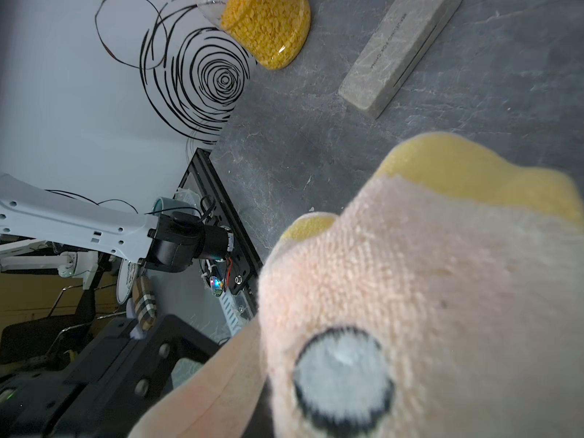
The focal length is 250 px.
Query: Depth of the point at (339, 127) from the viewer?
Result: 0.376 m.
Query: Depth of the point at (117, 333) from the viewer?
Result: 0.139 m.
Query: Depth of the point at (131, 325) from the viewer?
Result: 0.147 m.
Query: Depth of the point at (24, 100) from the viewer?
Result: 0.489 m.
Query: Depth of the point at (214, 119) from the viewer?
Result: 0.671 m.
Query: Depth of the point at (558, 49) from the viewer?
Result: 0.210 m.
